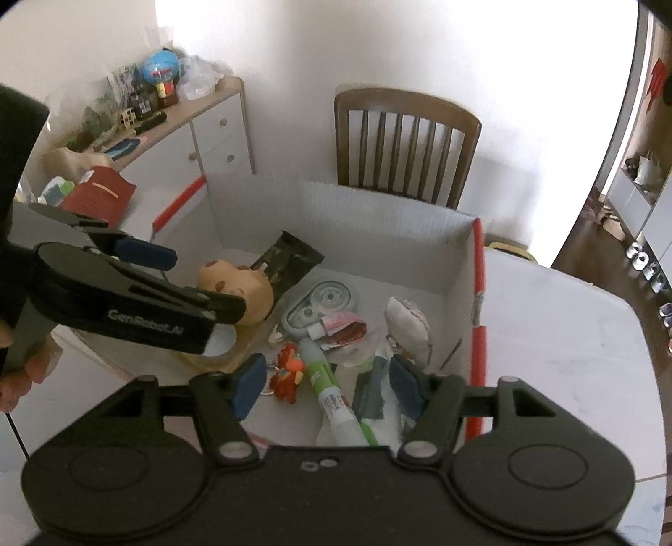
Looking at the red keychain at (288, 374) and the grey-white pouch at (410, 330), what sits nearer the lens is the grey-white pouch.
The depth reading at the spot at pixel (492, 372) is 0.260 m.
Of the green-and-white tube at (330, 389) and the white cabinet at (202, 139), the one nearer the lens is the green-and-white tube.
